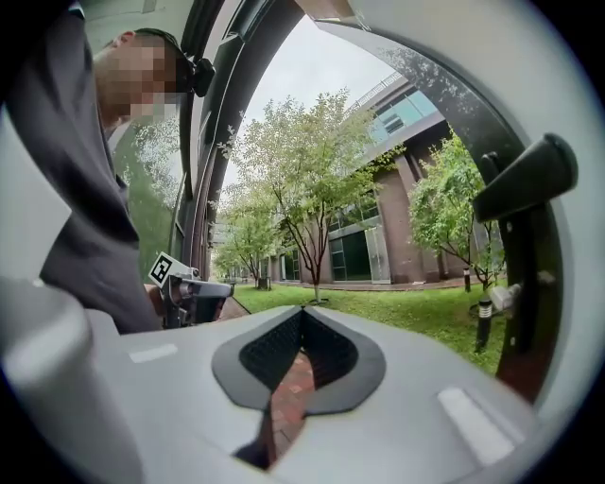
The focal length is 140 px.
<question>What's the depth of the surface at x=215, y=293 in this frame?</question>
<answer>Depth: 22.6 centimetres.</answer>
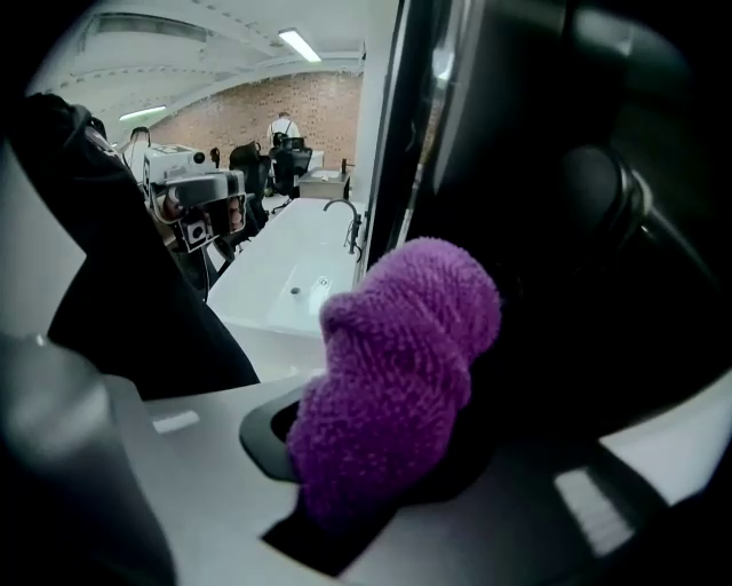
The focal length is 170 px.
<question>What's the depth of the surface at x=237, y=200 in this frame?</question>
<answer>Depth: 16.3 centimetres.</answer>
